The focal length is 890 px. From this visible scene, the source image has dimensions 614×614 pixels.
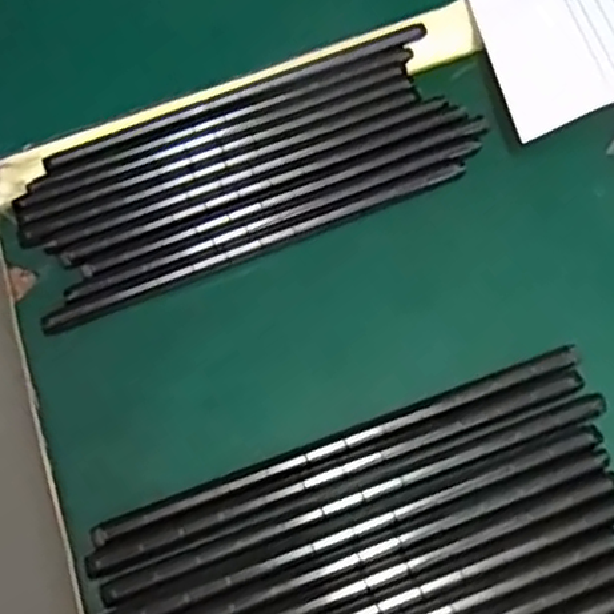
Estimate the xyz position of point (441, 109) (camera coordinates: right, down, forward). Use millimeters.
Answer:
(56, -83, 372)

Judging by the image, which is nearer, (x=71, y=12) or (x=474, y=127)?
(x=474, y=127)

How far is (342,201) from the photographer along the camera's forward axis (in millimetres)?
353

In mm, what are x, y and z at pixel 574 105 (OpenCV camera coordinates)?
(103, -78, 345)

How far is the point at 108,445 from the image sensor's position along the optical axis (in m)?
0.31

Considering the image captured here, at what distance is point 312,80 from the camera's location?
1.242 ft

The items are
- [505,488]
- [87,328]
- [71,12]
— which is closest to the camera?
[505,488]

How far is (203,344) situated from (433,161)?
0.12 m

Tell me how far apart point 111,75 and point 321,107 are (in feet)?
0.70

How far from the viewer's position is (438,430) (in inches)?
11.99

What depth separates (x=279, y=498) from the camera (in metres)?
0.30

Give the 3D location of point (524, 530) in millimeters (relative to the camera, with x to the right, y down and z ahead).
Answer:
(68, 70, 288)

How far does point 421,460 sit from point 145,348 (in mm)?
107

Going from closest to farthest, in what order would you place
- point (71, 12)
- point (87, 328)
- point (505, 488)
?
point (505, 488)
point (87, 328)
point (71, 12)

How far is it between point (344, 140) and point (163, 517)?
0.17m

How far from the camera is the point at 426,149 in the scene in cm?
36.2

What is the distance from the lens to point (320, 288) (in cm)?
33.3

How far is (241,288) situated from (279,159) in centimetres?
6.0

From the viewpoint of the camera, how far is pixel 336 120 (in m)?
0.37

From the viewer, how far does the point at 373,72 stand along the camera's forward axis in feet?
1.25

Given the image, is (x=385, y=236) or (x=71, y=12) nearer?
(x=385, y=236)

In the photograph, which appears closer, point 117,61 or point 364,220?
point 364,220

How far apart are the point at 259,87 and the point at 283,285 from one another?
95mm
